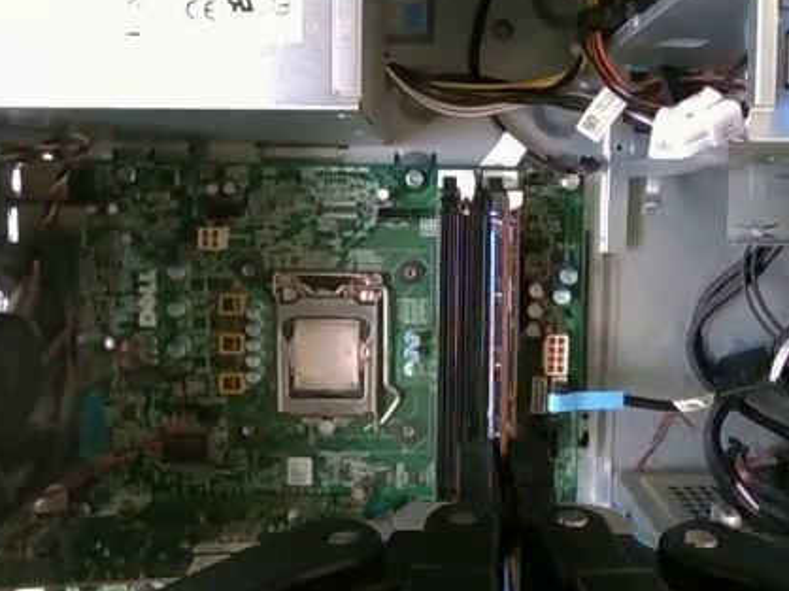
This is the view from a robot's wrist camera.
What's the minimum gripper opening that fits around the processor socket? Around 4.8 centimeters.
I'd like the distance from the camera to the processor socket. Around 34.3 centimeters.
